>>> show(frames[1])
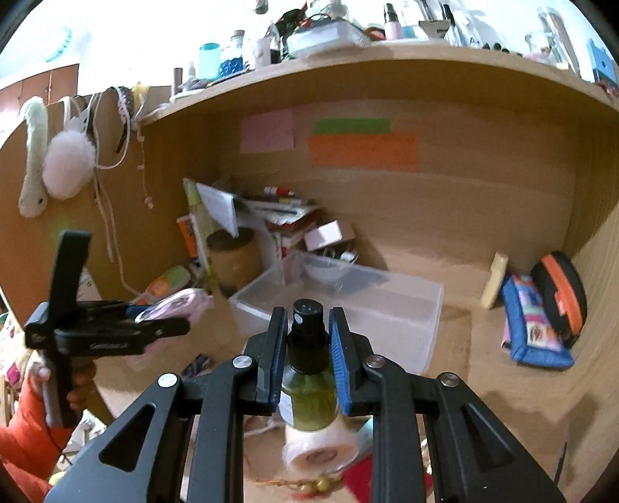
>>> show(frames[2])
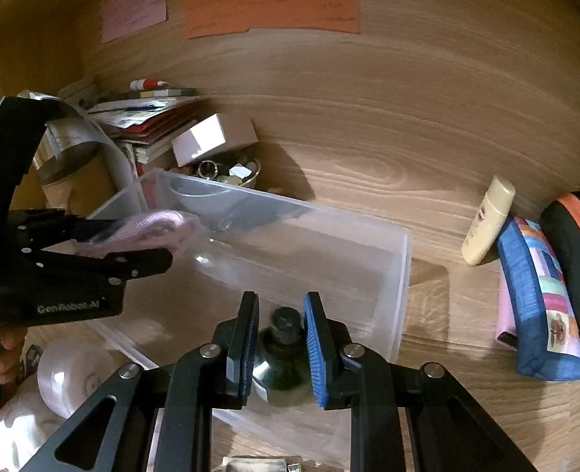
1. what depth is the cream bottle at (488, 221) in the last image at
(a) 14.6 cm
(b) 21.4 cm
b
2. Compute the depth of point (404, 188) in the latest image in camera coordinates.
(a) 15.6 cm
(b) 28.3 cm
b
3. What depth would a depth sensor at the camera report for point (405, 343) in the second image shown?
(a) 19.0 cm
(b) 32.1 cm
a
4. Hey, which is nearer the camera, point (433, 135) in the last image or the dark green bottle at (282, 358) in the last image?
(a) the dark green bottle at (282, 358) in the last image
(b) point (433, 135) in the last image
a
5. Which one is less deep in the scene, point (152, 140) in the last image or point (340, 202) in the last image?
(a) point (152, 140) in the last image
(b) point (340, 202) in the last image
a
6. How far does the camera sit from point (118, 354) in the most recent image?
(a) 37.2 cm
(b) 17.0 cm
b
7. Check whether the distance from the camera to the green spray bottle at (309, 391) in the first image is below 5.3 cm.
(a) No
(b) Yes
a
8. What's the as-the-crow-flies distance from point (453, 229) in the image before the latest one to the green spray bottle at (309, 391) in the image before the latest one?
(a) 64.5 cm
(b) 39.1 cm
b
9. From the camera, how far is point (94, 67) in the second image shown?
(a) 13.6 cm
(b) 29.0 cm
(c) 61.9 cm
b
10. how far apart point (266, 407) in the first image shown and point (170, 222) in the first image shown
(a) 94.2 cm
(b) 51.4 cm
b
